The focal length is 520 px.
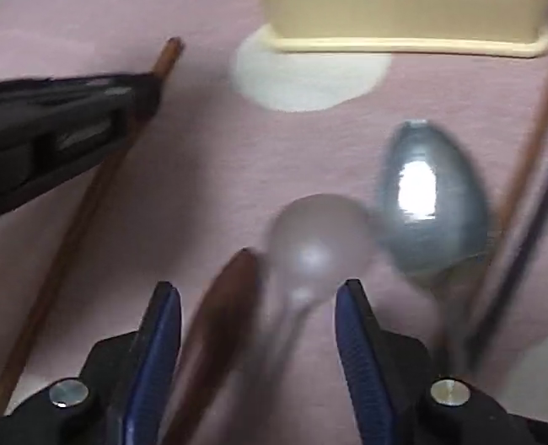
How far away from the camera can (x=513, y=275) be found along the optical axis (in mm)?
147

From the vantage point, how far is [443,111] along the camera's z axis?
0.621 ft

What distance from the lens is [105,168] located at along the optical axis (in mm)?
212

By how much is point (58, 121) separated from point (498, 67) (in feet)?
0.564

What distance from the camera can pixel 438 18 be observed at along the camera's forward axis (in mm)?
194

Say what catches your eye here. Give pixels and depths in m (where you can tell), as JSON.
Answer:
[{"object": "brown chopstick", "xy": [539, 124], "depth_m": 0.175}, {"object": "clear plastic spoon", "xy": [325, 248]}, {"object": "metal spoon", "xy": [434, 200], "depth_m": 0.146}, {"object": "brown wooden handle", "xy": [222, 319], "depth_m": 0.156}]

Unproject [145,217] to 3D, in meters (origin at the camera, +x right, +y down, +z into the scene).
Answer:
(-0.049, -0.001, 0.194)

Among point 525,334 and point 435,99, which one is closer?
point 525,334

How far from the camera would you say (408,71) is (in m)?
0.204

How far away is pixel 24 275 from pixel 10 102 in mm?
102

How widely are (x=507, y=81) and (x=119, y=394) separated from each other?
7.24 inches

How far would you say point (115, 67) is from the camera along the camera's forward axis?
251 millimetres

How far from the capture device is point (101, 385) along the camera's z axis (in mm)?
83

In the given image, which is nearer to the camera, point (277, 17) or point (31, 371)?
point (31, 371)

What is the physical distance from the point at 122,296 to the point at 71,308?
0.071 ft

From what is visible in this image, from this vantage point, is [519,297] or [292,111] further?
[292,111]

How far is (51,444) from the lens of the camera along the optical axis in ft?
0.218

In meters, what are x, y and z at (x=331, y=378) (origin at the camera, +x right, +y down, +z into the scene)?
(0.017, 0.046, 0.147)
